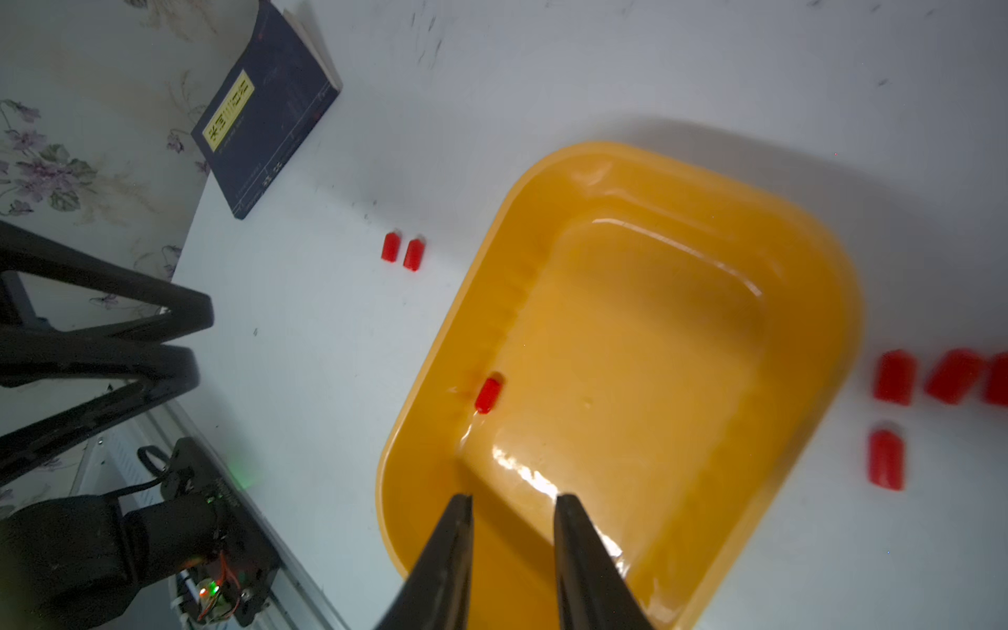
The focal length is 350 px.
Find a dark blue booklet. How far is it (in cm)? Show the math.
Location: (278, 90)
Edge pixels: (223, 192), (306, 34)
Apparent span = √((306 − 223)² + (192 − 34)²) = 178 px
Physical span ≈ 18.6 cm
Distance = focal length × physical span ÷ apparent span = 350 × 18.6 ÷ 178 = 36.6 cm
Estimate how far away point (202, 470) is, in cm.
35.7
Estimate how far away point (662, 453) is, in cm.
20.3
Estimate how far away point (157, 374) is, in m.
0.138
